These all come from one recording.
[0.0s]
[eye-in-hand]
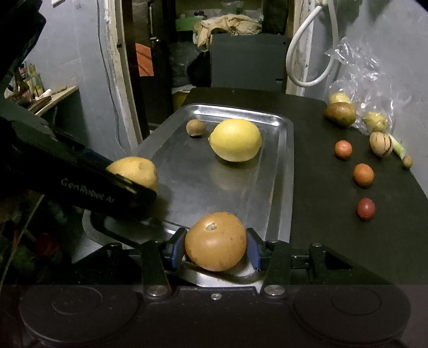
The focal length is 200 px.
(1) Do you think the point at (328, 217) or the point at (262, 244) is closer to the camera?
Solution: The point at (262, 244).
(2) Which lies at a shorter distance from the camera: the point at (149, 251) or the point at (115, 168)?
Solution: The point at (149, 251).
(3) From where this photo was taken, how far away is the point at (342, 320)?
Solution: Approximately 3.6 centimeters.
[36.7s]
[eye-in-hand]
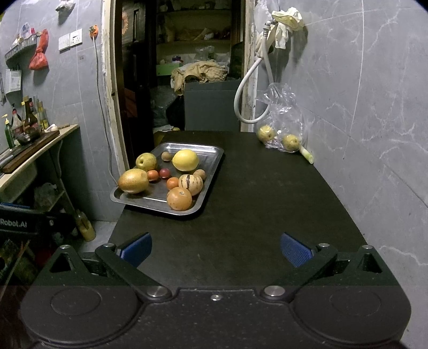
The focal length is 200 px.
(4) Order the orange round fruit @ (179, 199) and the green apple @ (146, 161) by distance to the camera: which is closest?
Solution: The orange round fruit.
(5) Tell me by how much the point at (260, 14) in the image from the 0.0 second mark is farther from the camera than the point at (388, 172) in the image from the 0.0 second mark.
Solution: Approximately 100.9 centimeters.
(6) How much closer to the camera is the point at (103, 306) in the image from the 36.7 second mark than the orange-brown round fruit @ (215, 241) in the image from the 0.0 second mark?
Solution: 7.6 centimeters.
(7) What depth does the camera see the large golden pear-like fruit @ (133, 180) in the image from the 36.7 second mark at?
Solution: Approximately 38.9 centimeters.
